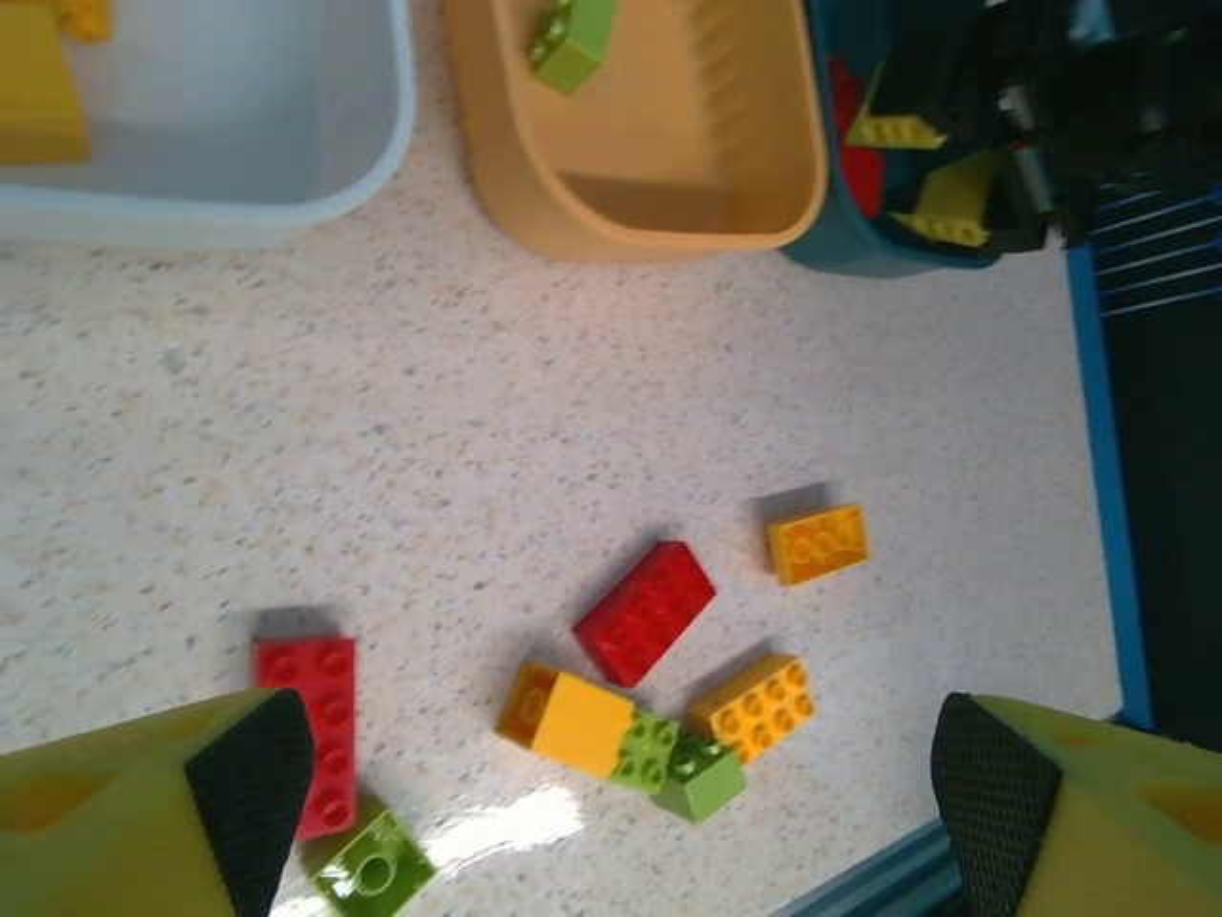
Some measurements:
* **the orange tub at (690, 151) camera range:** 38.2 cm
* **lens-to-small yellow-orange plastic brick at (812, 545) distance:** 38.3 cm
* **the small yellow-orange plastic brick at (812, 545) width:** 3.1 cm
